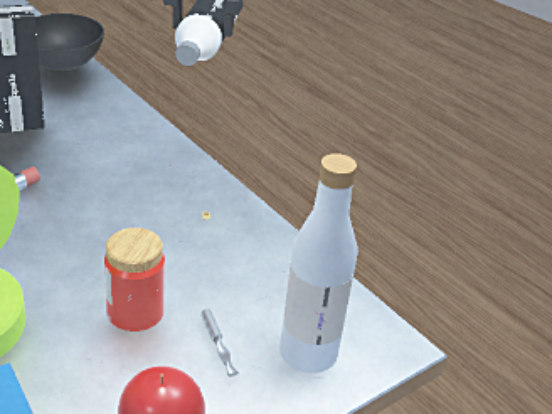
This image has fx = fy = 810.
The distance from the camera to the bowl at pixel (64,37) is 1.32 m.
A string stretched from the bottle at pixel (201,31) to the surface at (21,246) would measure 0.37 m.
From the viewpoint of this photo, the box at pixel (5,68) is 1.06 m away.
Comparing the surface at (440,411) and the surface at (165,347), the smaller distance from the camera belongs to the surface at (165,347).
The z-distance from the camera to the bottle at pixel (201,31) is 1.06 m.
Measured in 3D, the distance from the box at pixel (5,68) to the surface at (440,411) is 1.23 m.
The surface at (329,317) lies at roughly 0.77 m from the camera.
